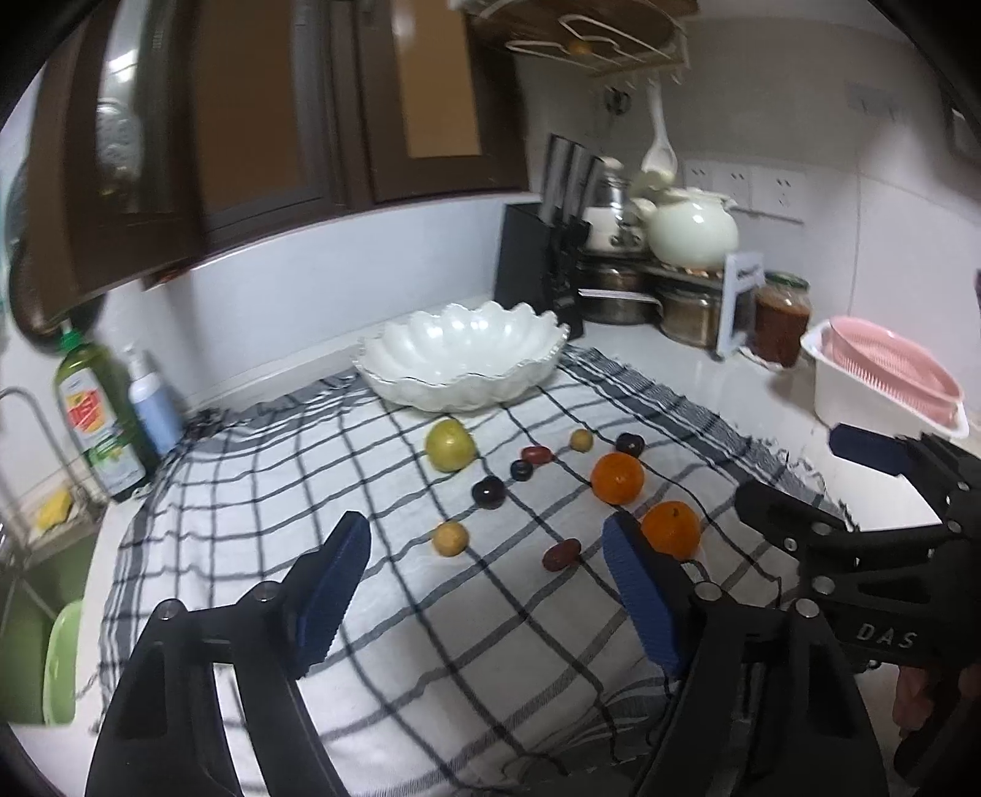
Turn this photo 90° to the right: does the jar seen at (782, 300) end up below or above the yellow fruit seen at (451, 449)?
below
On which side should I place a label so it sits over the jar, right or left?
right
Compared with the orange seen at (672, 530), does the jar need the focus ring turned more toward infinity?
yes
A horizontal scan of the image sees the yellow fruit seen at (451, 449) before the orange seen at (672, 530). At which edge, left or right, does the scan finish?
right
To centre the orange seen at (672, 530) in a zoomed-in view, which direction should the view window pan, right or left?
right
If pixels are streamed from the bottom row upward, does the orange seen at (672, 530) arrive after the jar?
no
